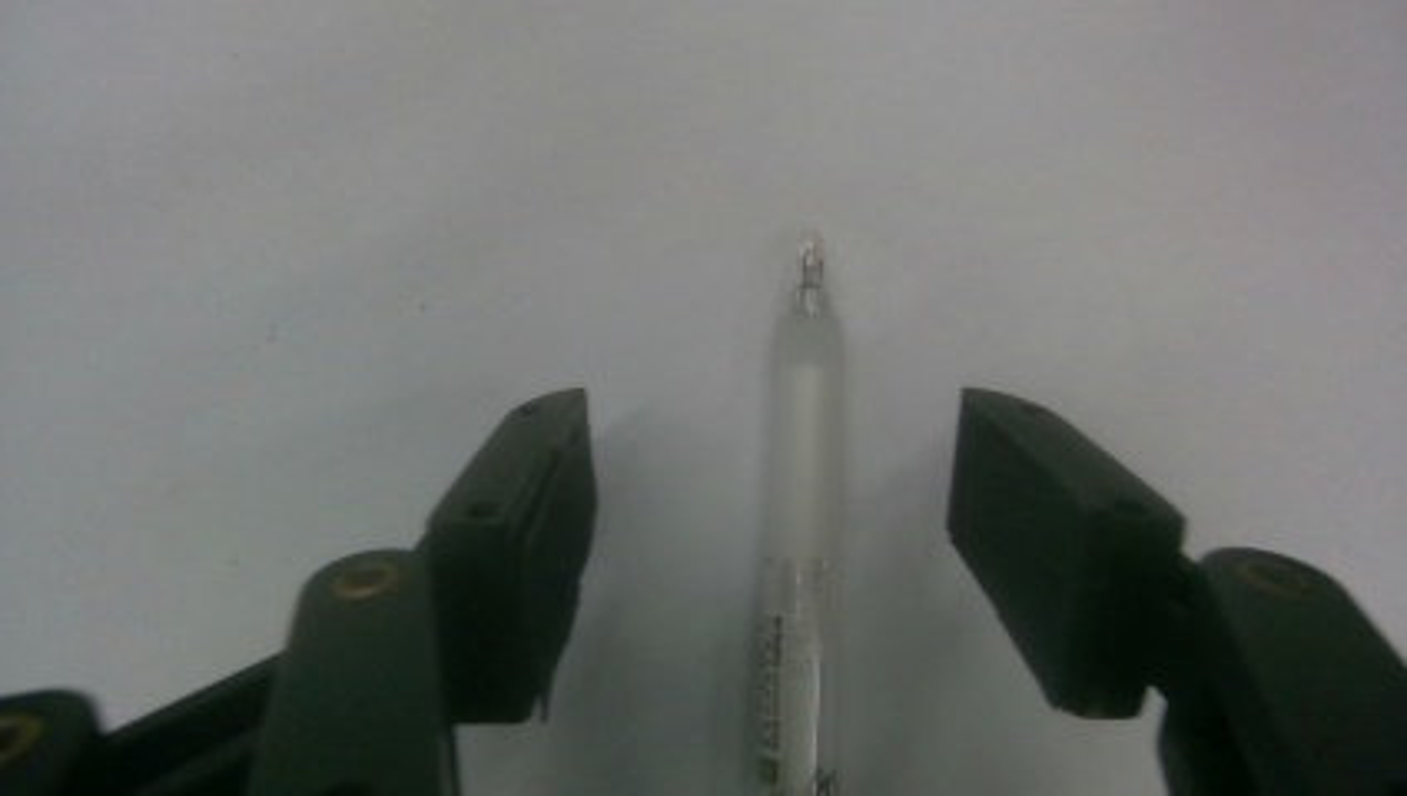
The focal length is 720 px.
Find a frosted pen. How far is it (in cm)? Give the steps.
Position in the image: (808, 369)
Endpoints: (769, 516), (842, 518)
Apparent size = sqrt((842 - 769)**2 + (518 - 516)**2) = 73 px
Physical size ~ 1.2 cm
Depth = focal length * physical size / apparent size = 720 * 1.2 / 73 = 11.8 cm
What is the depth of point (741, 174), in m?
0.13
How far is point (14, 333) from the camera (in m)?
0.12
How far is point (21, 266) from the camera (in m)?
0.12
